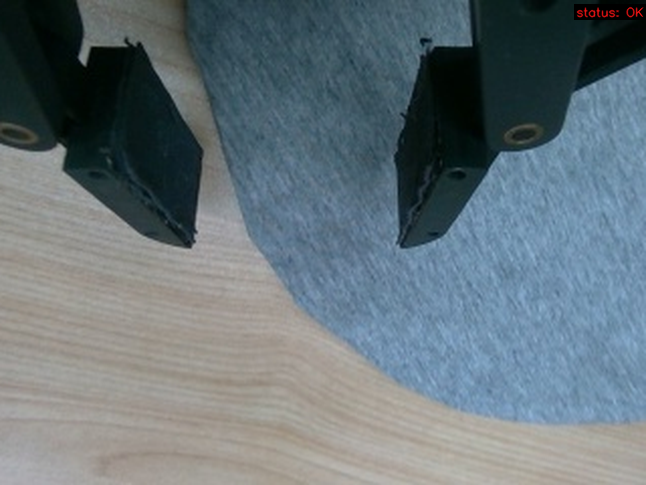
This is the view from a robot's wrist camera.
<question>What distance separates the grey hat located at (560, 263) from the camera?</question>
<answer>approx. 12.6 cm</answer>
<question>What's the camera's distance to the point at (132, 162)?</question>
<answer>approx. 7.1 cm</answer>
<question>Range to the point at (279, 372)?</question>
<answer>approx. 13.5 cm</answer>
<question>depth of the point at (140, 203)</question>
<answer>approx. 7.6 cm</answer>
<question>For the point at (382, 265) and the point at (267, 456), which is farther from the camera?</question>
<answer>the point at (267, 456)</answer>
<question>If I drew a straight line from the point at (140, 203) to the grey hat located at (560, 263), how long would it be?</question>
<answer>approx. 11.3 cm</answer>
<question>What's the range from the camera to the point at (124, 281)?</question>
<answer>approx. 12.4 cm</answer>
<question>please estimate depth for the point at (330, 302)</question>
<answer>approx. 12.4 cm</answer>
